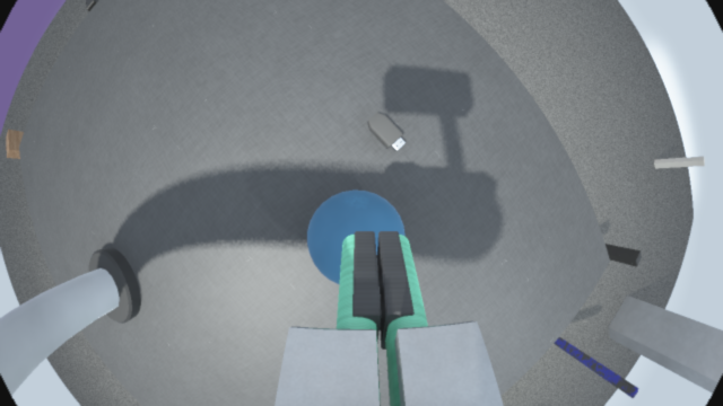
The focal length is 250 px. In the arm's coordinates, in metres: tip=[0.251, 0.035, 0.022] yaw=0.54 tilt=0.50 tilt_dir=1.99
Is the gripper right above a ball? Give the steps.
Ball: at (343, 223)
Spot straight below the gripper: (367, 238)
Error right in the image ~ -0.013 m
Error up in the image ~ 0.008 m
Image right, in the arm's axes = (cos(yaw), sin(yaw)) = (cos(0.54), sin(0.54)) = (0.858, 0.514)
Image up, in the arm's axes = (-sin(yaw), cos(yaw)) = (-0.514, 0.858)
Move = error right * image right + error up * image up = -0.013 * (0.858, 0.514) + 0.008 * (-0.514, 0.858) = (-0.015, 0.000) m
New position = tip + move = (0.251, 0.035) + (-0.015, 0.000) = (0.236, 0.035) m
Distance to move = sqrt((-0.015)**2 + 0.000**2) = 0.015 m
Lined up (within 0.02 m)? 0.015 < 0.02, so yes
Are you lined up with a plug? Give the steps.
Plug: at (385, 131)
Spot straight below the gripper: (367, 238)
Error right in the image ~ 0.020 m
Error up in the image ~ 0.074 m
Image right, in the arm's axes = (cos(yaw), sin(yaw)) = (cos(0.54), sin(0.54)) = (0.858, 0.514)
Image up, in the arm's axes = (-sin(yaw), cos(yaw)) = (-0.514, 0.858)
Move = error right * image right + error up * image up = 0.020 * (0.858, 0.514) + 0.074 * (-0.514, 0.858) = (-0.021, 0.074) m
New position = tip + move = (0.251, 0.035) + (-0.021, 0.074) = (0.230, 0.109) m
Distance to move = sqrt((-0.021)**2 + 0.074**2) = 0.077 m
Lined up (within 0.02 m)? 0.077 >= 0.02, so no
